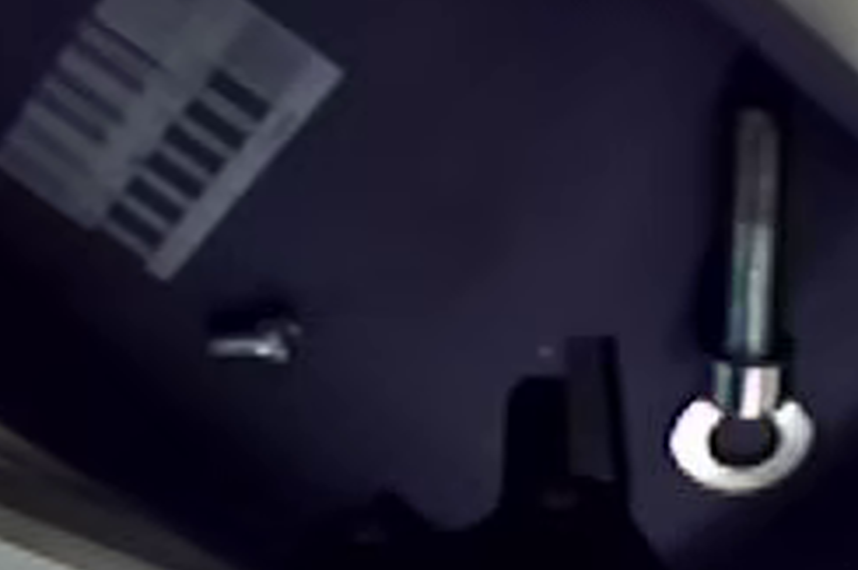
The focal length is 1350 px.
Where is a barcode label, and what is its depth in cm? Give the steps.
Pixel: (180, 89)
Edge pixels: (66, 42), (255, 181)
Size in the image = sqrt((255 - 66)**2 + (181 - 42)**2) = 235 px
True size ~ 3.7 cm
Depth = focal length * true size / size in the image = 1350 * 3.7 / 235 = 21.3 cm
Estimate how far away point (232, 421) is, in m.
0.23
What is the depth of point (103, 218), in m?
0.21
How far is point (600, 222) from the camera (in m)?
0.21
